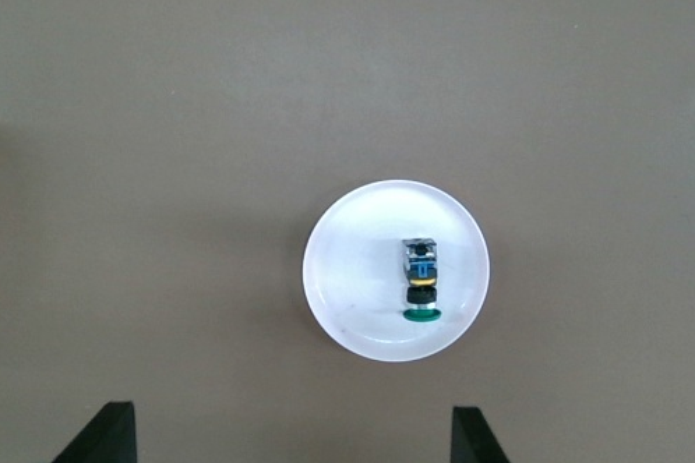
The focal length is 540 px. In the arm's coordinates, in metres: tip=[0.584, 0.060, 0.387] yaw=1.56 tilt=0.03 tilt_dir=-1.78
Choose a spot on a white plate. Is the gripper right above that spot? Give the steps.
White plate: at (353, 276)
Where the gripper would land: (330, 240)
Error right in the image ~ 0.023 m
Error up in the image ~ -0.039 m
Image right, in the arm's axes = (cos(yaw), sin(yaw)) = (cos(1.56), sin(1.56)) = (0.011, 1.000)
Image up, in the arm's axes = (-sin(yaw), cos(yaw)) = (-1.000, 0.011)
Move = error right * image right + error up * image up = 0.023 * (0.011, 1.000) + (-0.039) * (-1.000, 0.011) = (0.039, 0.023) m
New position = tip + move = (0.584, 0.060) + (0.039, 0.023) = (0.623, 0.083) m
Distance to move = sqrt(0.039**2 + 0.023**2) = 0.045 m
Lined up (within 0.02 m)? 0.045 >= 0.02, so no
